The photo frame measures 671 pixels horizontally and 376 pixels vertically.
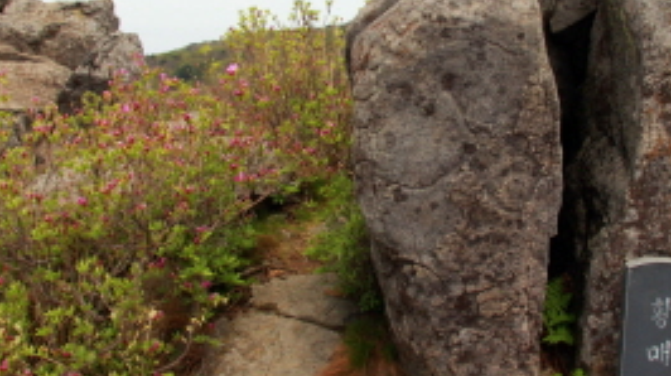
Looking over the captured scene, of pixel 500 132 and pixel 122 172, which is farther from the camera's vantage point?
pixel 122 172

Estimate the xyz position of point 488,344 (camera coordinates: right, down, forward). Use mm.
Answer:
(928, 944, 5218)

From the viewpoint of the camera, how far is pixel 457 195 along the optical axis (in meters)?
5.02

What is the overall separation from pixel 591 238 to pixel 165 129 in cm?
298

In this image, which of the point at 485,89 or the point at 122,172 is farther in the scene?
the point at 122,172

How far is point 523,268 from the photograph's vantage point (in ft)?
16.9

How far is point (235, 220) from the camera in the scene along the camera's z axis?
671cm

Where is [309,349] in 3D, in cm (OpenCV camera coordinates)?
(-16, 109, 605)

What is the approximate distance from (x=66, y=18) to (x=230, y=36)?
3.93m

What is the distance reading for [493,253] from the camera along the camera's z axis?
5.10 m

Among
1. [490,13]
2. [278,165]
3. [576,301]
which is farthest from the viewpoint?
[278,165]

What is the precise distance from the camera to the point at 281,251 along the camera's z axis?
23.9 ft

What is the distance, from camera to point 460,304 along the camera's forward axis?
204 inches

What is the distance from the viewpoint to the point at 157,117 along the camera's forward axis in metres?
6.66

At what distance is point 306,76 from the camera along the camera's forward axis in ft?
27.6

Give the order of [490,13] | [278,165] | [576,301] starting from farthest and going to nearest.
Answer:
[278,165] > [576,301] > [490,13]

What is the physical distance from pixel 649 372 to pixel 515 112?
1.68 metres

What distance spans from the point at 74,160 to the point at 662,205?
12.3 ft

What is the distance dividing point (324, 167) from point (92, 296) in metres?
2.62

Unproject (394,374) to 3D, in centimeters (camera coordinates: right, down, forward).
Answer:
(40, 121, 570)

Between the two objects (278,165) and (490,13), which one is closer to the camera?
(490,13)

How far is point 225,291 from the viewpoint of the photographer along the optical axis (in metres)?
6.54

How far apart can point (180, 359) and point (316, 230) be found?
2280 millimetres
